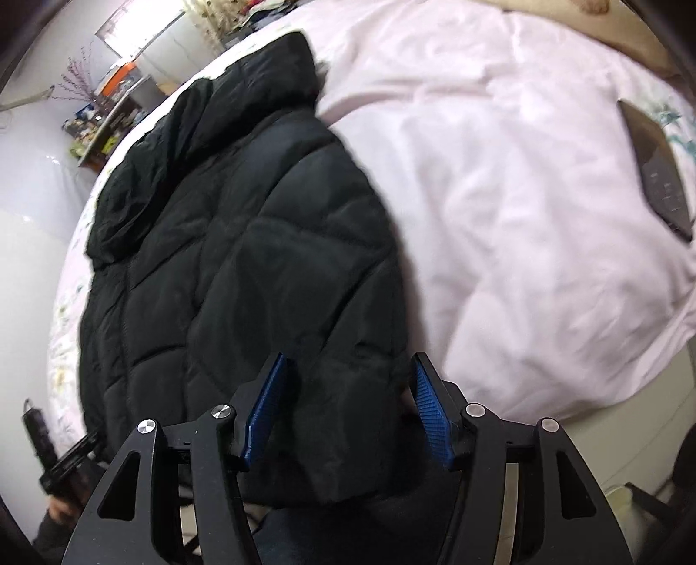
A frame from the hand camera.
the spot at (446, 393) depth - 85mm.
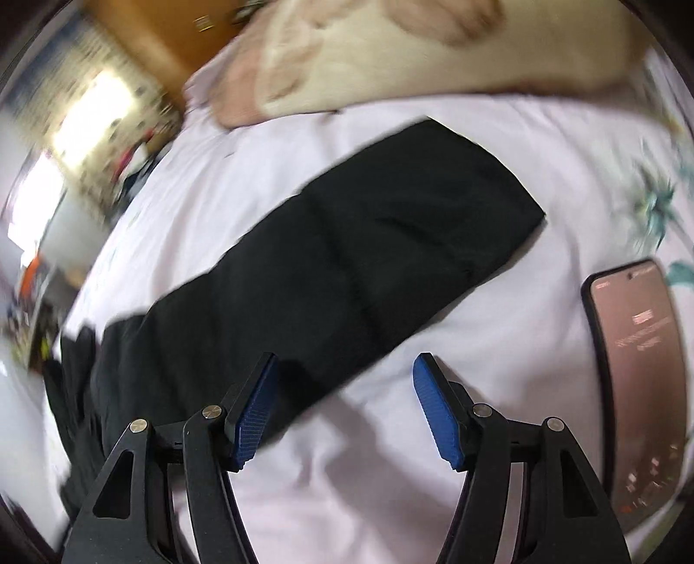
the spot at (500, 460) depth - 49mm.
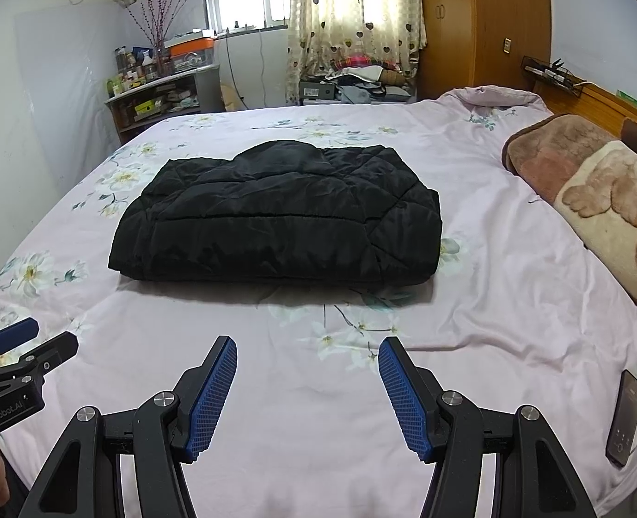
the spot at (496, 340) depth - 301mm.
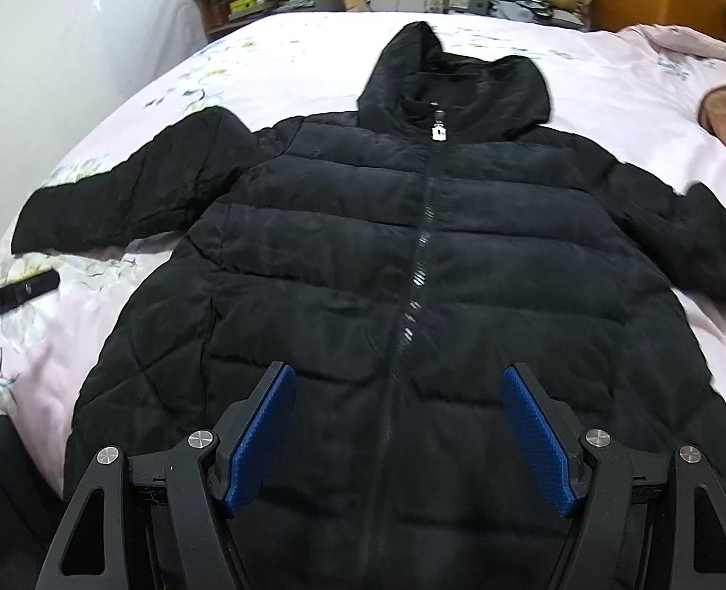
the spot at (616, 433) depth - 165mm.
